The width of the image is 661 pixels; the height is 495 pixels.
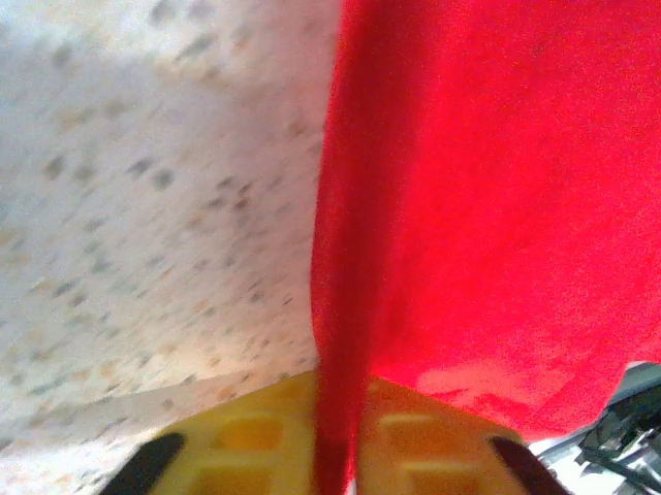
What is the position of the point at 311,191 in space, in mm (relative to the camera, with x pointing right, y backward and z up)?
(-3, -71, 10)

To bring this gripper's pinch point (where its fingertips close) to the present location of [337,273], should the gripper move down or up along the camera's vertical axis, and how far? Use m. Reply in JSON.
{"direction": "up", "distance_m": 0.029}

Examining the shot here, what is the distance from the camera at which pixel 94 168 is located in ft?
0.18

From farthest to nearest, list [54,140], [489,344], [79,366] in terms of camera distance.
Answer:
1. [489,344]
2. [79,366]
3. [54,140]

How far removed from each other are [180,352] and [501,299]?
0.262 ft

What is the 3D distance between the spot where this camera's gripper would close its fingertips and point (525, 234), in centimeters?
5.9

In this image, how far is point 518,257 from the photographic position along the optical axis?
0.329 ft

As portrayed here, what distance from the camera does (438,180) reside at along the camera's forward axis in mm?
74

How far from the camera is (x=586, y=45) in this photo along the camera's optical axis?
0.235 ft

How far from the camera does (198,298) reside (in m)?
0.07

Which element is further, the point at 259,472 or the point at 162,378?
the point at 162,378

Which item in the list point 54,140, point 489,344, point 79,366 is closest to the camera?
point 54,140

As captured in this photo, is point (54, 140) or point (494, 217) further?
point (494, 217)

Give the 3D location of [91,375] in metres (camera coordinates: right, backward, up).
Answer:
(-0.044, -0.072, -0.024)

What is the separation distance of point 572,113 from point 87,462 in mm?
125

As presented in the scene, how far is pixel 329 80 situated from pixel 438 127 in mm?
20

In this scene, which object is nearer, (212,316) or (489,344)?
(212,316)

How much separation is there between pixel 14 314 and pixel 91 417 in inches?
1.16

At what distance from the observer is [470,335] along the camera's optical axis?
108 millimetres

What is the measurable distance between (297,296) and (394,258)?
2.1cm

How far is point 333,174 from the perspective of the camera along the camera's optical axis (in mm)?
67

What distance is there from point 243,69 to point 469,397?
0.11 m

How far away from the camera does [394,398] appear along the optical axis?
7.5cm

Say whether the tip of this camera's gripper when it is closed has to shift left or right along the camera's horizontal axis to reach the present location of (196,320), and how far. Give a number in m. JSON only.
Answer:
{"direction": "left", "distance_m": 0.027}

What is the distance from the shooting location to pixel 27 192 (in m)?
0.05

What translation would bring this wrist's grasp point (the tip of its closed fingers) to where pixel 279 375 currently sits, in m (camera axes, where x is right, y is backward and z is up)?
(-0.014, -0.003, 0.003)

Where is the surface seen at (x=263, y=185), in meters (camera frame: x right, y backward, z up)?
(-0.011, -0.066, 0.010)
